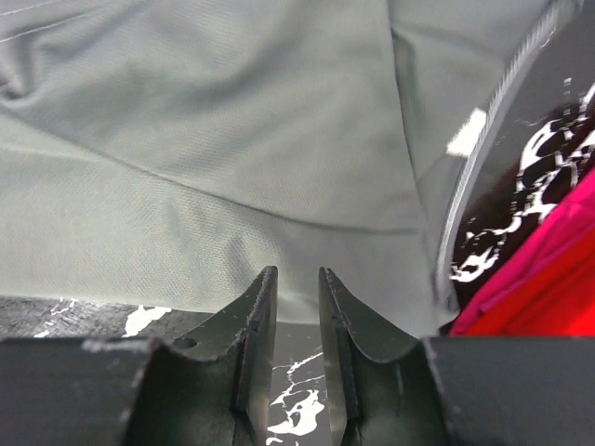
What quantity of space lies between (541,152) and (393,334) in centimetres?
17.6

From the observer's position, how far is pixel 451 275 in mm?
220

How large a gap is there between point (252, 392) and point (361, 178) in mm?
126

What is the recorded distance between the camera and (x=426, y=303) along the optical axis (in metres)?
0.223

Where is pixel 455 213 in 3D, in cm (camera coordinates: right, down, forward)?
(8.7, -0.8, 20.4)

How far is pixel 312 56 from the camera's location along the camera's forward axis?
161mm

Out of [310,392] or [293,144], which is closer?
[293,144]

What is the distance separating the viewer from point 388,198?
0.636 ft

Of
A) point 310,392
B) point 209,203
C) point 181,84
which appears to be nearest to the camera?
point 181,84

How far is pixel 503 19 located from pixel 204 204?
16.8 cm

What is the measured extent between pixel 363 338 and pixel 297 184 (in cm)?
11.5

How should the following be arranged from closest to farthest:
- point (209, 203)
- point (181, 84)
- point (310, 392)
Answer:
point (181, 84) < point (209, 203) < point (310, 392)

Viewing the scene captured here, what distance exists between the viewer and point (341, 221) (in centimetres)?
19.4

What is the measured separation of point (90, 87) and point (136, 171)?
0.038 metres

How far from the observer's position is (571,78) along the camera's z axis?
0.186 meters

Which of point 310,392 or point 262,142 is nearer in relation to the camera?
point 262,142

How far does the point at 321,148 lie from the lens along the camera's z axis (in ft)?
0.583

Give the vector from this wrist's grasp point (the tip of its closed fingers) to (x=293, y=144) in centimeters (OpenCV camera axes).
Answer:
(-0.2, -5.9, 2.5)

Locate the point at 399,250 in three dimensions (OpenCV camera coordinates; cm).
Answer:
(5.6, 1.3, 20.8)

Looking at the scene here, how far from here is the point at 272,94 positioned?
16.4 centimetres

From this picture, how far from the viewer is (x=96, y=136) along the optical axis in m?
0.158

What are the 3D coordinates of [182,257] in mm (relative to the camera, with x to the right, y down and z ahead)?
(-61, 16, 187)

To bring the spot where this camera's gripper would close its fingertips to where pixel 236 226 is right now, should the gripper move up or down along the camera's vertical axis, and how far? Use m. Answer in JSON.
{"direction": "up", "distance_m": 0.020}

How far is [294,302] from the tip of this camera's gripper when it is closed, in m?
0.061

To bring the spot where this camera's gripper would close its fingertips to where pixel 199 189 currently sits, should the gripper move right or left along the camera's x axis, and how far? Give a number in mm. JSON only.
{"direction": "left", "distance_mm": 47}

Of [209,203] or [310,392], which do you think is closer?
[209,203]

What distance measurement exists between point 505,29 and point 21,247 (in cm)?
25.2
